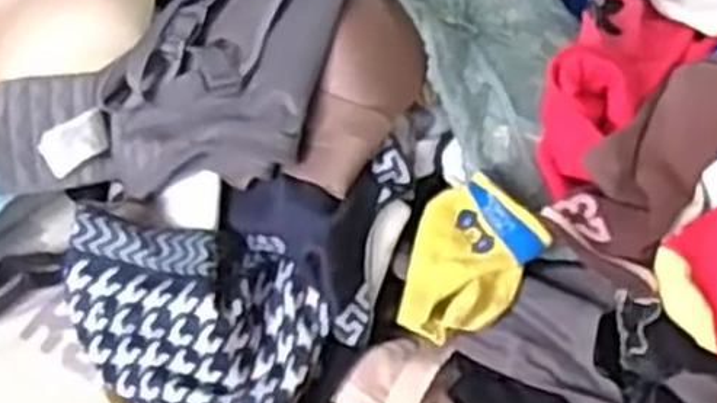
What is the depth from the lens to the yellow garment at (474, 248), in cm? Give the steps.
Edges: (508, 194), (417, 335)
Physical size parallel to the image plane ≈ 9.2 cm
Size in pixels = √((508 − 417)² + (335 − 194)²) = 168 px
Focal length ≈ 1060 px
Depth = focal length × physical size / size in pixels = 1060 × 9.2 / 168 = 58.0 cm
